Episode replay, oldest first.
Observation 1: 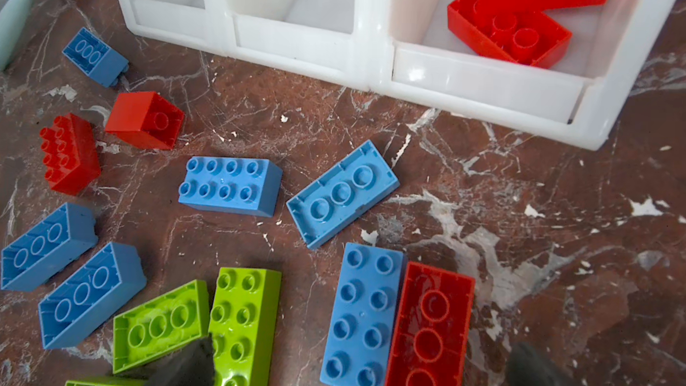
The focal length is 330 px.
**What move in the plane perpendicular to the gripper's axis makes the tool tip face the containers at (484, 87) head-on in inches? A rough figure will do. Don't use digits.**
Three inches to the right, two inches up

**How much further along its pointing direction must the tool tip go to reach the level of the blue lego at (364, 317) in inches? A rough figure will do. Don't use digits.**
Two inches

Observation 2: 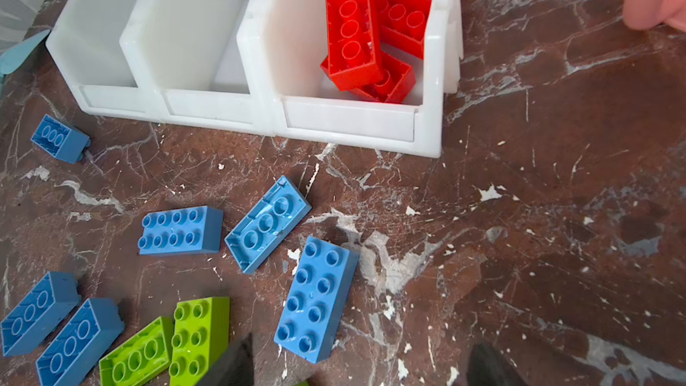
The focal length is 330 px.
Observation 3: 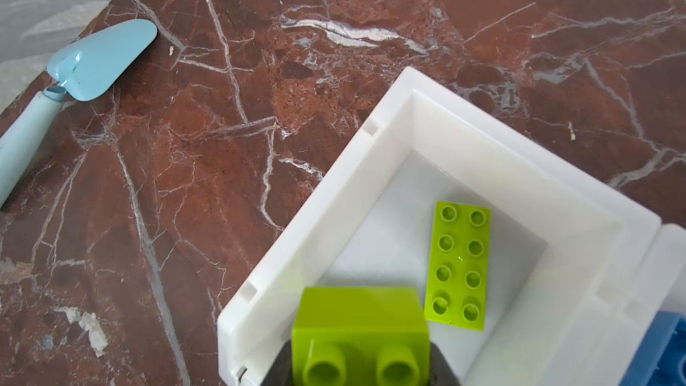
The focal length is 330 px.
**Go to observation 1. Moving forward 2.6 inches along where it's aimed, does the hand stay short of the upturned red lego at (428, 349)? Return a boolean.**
False

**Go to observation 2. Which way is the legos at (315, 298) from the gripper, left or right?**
Left

